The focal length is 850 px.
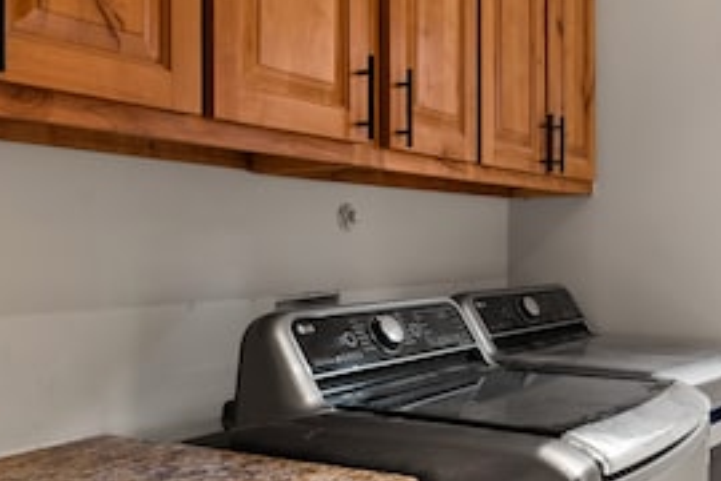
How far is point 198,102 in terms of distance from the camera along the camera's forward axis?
1320 millimetres

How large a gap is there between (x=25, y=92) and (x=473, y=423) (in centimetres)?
79

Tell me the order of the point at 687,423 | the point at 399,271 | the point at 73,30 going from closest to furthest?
the point at 73,30 → the point at 687,423 → the point at 399,271

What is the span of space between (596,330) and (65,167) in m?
1.60

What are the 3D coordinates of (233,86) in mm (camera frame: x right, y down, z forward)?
(-183, -234, 1359)

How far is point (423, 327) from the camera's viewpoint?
1.86 meters

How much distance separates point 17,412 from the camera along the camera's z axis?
1485 millimetres

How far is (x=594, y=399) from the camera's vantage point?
1.52 m

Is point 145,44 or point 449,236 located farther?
point 449,236

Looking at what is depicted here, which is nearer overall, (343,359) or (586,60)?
(343,359)

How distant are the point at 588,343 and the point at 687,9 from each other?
1013 mm

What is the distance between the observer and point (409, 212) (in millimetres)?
2316

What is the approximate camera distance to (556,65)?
7.42 feet

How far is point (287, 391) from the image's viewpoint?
5.02ft

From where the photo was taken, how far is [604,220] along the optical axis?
8.21 feet

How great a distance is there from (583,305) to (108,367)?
4.80 ft

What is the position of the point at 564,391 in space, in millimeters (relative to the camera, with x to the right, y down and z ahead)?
(399, 294, 1603)

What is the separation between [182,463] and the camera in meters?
1.36

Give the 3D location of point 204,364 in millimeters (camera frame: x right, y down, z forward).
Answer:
(-298, 249, 1787)

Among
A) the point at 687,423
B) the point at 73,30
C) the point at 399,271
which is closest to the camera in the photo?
the point at 73,30

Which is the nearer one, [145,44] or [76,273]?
[145,44]

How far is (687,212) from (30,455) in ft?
5.73

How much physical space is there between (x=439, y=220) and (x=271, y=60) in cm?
109
